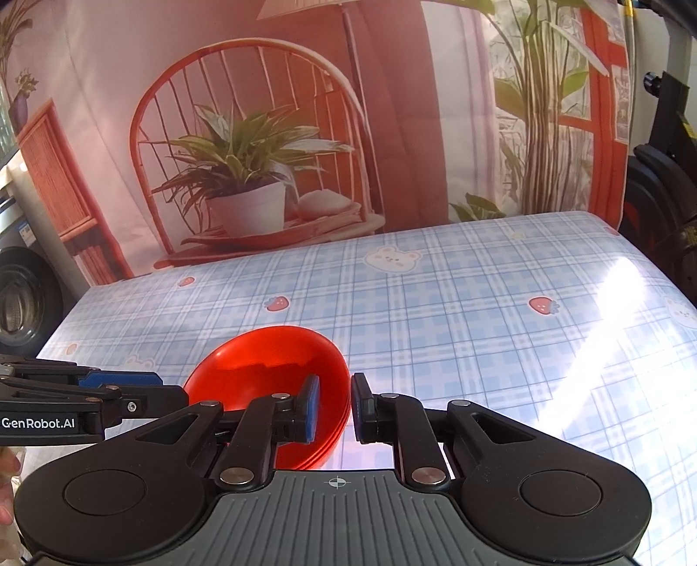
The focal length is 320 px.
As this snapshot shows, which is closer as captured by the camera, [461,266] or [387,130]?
[461,266]

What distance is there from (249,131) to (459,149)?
13.13 inches

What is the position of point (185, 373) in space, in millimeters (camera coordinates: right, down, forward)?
(-151, 72, 306)

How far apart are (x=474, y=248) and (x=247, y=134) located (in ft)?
1.228

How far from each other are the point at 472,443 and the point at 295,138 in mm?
493

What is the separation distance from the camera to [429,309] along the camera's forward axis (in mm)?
299

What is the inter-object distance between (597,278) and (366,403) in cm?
33.3

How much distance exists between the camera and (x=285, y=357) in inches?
7.62

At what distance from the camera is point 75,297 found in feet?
4.029

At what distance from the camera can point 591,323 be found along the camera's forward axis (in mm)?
231

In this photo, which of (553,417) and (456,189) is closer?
(553,417)

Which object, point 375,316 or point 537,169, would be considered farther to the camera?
point 537,169

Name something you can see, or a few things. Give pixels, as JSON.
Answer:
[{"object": "washing machine", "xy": [22, 301]}]

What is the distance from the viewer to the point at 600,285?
26.1 centimetres

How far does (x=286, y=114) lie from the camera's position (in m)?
0.430

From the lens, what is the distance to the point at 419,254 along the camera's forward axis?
1.224 ft

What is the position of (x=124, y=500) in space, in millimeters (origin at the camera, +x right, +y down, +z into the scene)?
(-39, 37, 43)

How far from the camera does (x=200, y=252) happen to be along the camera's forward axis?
605 millimetres
